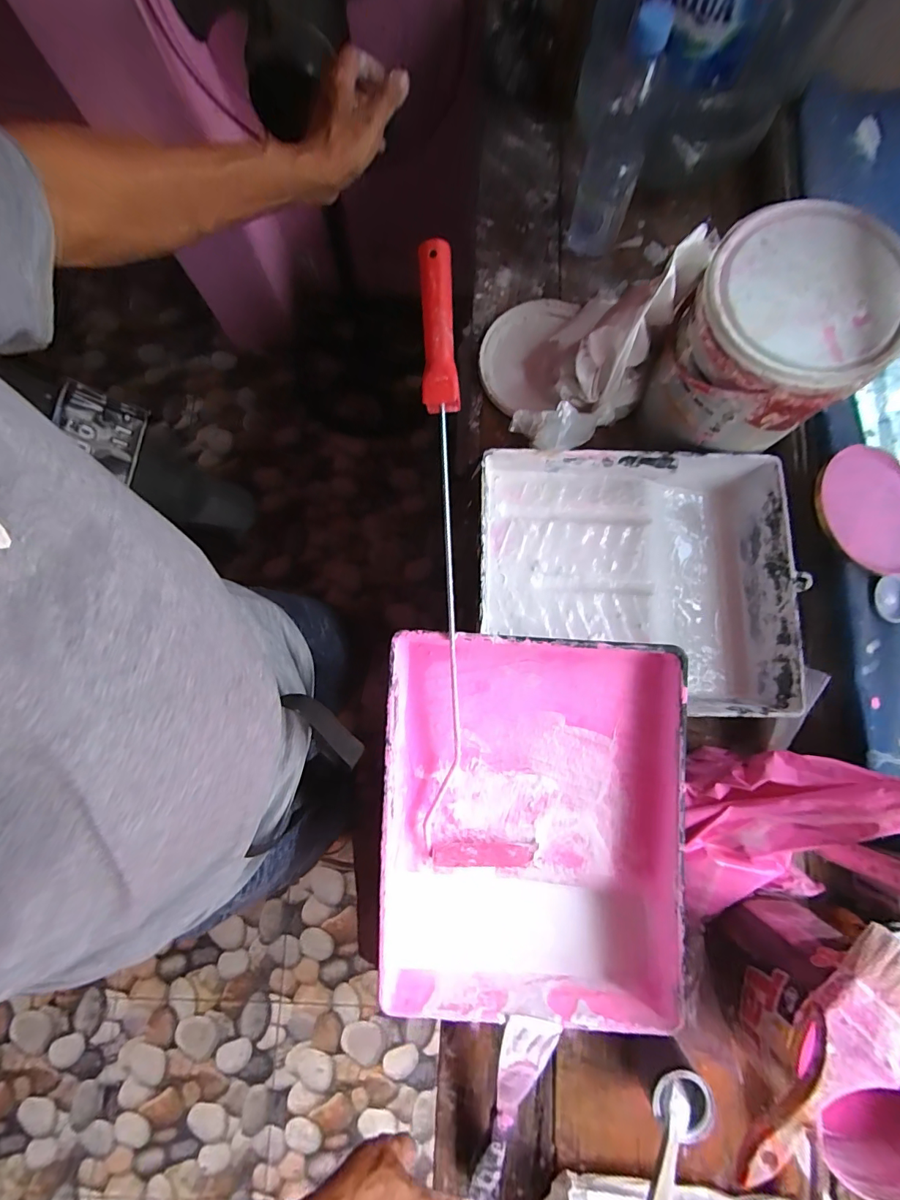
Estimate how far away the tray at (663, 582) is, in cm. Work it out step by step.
Opposite edges: (481, 586), (808, 586)
Real size ≈ 38.3 cm
Size in the image = 808 − 481 = 327 px
Focal length ≈ 460 px
Distance = focal length × real size / size in the image = 460 × 38.3 / 327 = 53.9 cm
